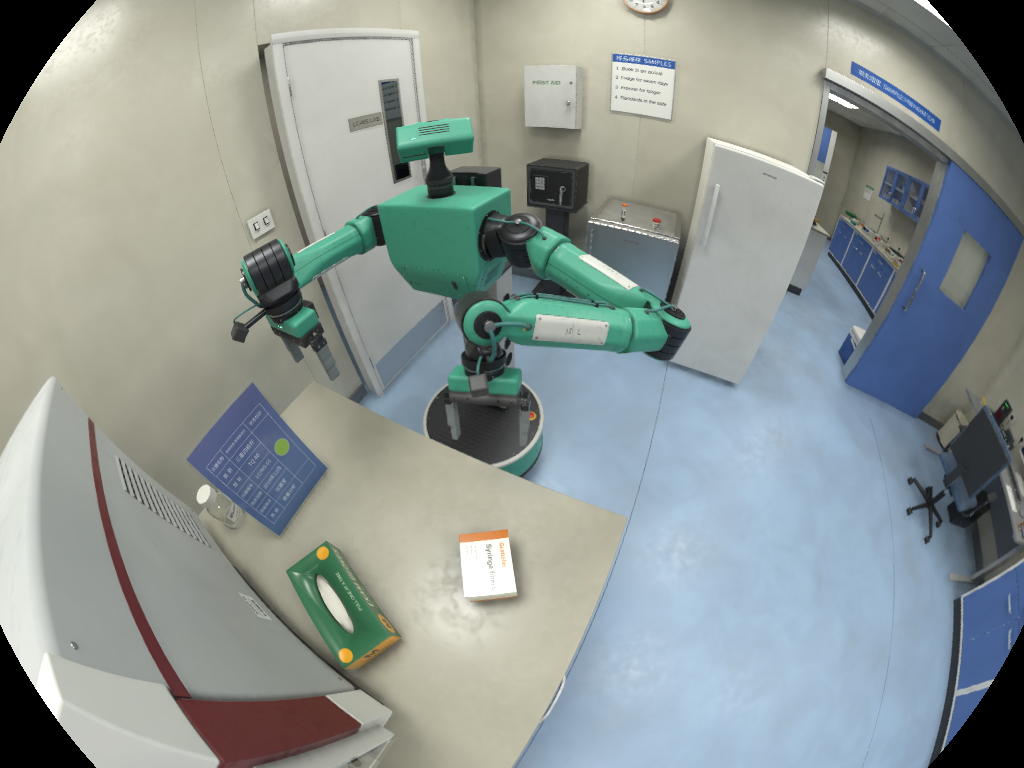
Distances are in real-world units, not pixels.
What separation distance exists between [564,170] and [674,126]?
0.817 metres

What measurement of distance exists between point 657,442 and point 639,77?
7.465 feet

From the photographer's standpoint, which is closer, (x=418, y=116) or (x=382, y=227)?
(x=382, y=227)

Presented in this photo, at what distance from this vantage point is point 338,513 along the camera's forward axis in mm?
672

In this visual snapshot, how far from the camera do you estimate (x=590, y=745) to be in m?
0.765

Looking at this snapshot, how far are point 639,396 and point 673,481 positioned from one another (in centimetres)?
59.0

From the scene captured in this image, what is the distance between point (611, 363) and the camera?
218.7 centimetres

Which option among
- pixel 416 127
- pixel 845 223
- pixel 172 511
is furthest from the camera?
pixel 845 223

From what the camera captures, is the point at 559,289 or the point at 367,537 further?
the point at 559,289

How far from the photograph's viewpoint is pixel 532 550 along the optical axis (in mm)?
622

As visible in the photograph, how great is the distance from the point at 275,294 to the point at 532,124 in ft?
7.268

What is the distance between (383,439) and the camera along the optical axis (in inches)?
32.01

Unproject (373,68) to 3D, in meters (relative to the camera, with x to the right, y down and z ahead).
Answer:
(-0.664, -1.513, 1.037)

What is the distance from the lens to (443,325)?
249.4cm

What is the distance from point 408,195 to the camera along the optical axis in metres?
0.837

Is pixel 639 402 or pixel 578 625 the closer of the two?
pixel 578 625

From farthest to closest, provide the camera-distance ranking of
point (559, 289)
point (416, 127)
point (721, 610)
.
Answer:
1. point (559, 289)
2. point (721, 610)
3. point (416, 127)

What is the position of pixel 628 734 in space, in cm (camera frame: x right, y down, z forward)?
(46.3, 139.3, 77.9)

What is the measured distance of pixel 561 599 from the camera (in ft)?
1.804

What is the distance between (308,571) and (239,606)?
176mm

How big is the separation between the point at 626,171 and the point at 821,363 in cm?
234.9

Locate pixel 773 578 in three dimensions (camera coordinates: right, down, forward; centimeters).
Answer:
(129.6, 96.4, 114.2)

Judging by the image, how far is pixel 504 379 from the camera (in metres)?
0.508
